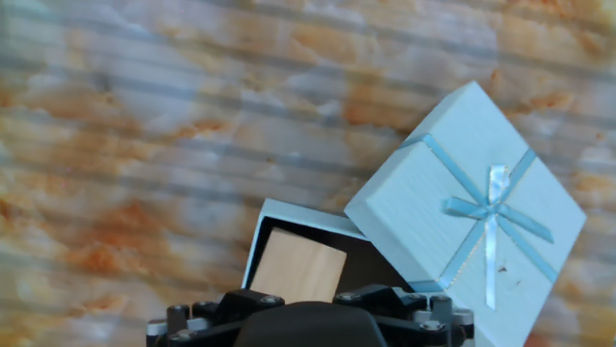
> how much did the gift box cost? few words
Can't tell from the photo.
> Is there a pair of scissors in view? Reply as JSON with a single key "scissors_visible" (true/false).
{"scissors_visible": false}
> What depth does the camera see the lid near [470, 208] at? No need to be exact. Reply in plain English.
The z-distance from the camera to the lid near [470, 208] is 307 mm.
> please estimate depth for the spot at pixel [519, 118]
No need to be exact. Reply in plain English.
From where the picture was taken, the spot at pixel [519, 118] is about 380 mm away.
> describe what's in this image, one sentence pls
A black gripper at the bottom edge is over a partly open light-blue gift box holding a light wooden block, with the ribboned lid tilted off to the right, on a marble-patterned surface.
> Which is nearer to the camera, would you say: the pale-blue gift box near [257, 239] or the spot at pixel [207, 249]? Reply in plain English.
Comparing the pale-blue gift box near [257, 239] with the spot at pixel [207, 249], the nearer to the camera is the pale-blue gift box near [257, 239].
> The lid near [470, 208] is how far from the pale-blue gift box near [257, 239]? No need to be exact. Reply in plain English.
In the real scene, the pale-blue gift box near [257, 239] and the lid near [470, 208] are separated by 152 mm, point to point.
